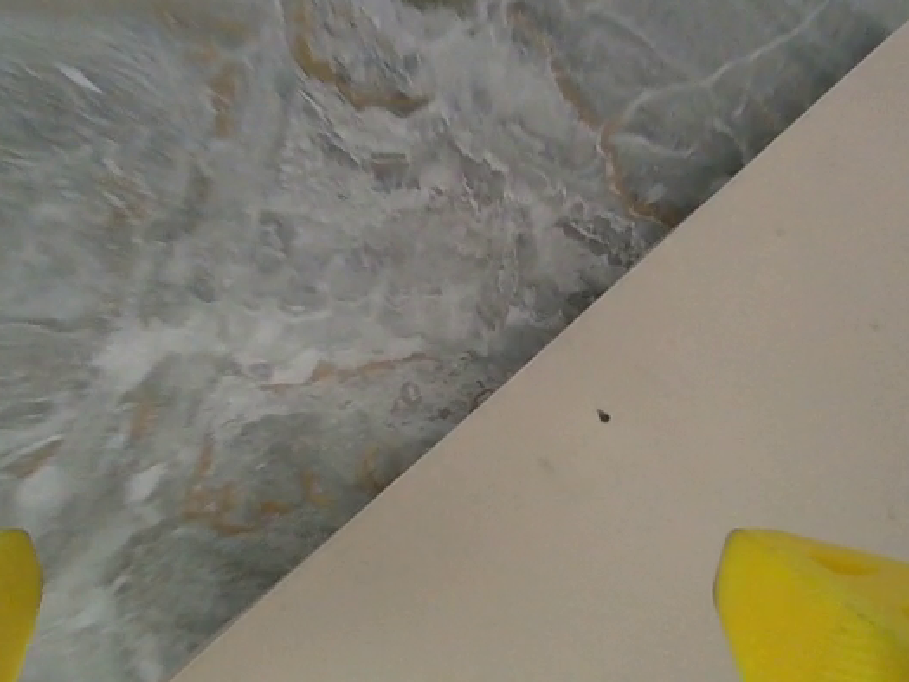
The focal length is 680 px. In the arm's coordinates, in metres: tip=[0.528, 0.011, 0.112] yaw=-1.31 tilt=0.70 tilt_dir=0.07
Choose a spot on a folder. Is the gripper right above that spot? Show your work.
Folder: at (670, 468)
Going straight down, the gripper lands at: (330, 530)
Error right in the picture: about 0.089 m
Error up in the picture: about 0.013 m
Picture right, in the arm's axes = (cos(yaw), sin(yaw)) = (cos(-1.31), sin(-1.31)) = (0.258, -0.966)
Picture up, in the arm's axes = (-sin(yaw), cos(yaw)) = (0.966, 0.258)
Move = error right * picture right + error up * picture up = 0.089 * (0.258, -0.966) + 0.013 * (0.966, 0.258) = (0.036, -0.083) m
Goal = tip + move = (0.528, 0.011) + (0.036, -0.083) = (0.564, -0.072) m
Length of the move = sqrt(0.036^2 + (-0.083)^2) = 0.090 m
Lined up (within 0.02 m)? 0.090 >= 0.02, so no
